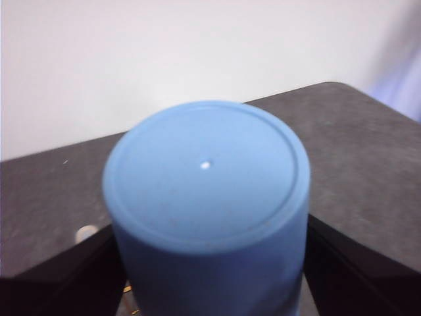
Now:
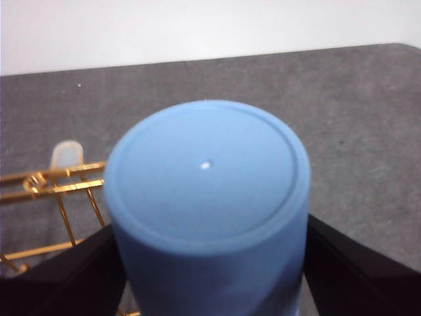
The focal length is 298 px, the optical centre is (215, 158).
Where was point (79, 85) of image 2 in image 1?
[65, 161]
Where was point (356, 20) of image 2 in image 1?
[291, 70]
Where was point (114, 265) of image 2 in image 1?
on the gripper
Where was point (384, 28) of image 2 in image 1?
[314, 72]
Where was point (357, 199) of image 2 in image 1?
hidden
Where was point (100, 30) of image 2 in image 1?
[79, 112]
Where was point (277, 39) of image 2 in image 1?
[230, 94]
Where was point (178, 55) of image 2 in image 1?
hidden
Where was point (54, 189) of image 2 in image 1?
hidden
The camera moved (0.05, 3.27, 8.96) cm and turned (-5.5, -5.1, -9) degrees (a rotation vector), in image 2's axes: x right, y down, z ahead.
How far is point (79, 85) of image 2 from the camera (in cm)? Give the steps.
Match in image 1: (65, 161)
Lens distortion: small
With the camera's turn undone = (65, 161) rotated by (5.5, 5.1, 9) degrees = (99, 112)
Parallax in y = 112 - 85 = 27 px
Pixels from centre = 112 - 158 = -46 px
Depth = (focal length × move down - pixels from centre × move ahead) / parallax = (298 × 3.27 - (-46) × 8.96) / 27 = (974.46 - (-412.16)) / 27 = 1386.62 / 27 = 51.4 cm
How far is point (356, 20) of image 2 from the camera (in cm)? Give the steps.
Match in image 1: (291, 70)
Lens distortion: small
With the camera's turn undone = (291, 70) rotated by (5.5, 5.1, 9) degrees = (339, 51)
Parallax in y = 51 - 20 = 31 px
Pixels from centre = 51 - 158 = -107 px
Depth = (focal length × move down - pixels from centre × move ahead) / parallax = (298 × 3.27 - (-107) × 8.96) / 31 = (974.46 - (-958.72)) / 31 = 1933.18 / 31 = 62.4 cm
